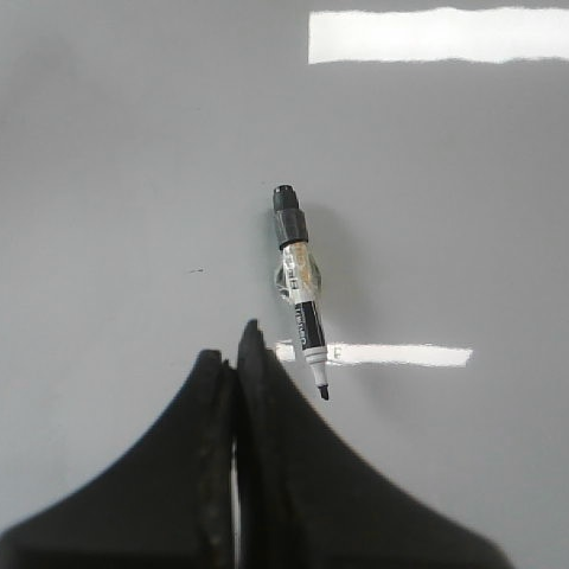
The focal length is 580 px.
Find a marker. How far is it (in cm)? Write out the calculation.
Position in the image: (289, 218)
Edges: (283, 185), (321, 396)
Apparent size = sqrt((321 - 283)**2 + (396 - 185)**2) = 214 px
Real size ~ 13.5 cm
Depth = focal length * real size / apparent size = 580 * 13.5 / 214 = 36.6 cm
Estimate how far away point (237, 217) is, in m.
0.396
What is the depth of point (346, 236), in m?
0.393
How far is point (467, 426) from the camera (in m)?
0.365
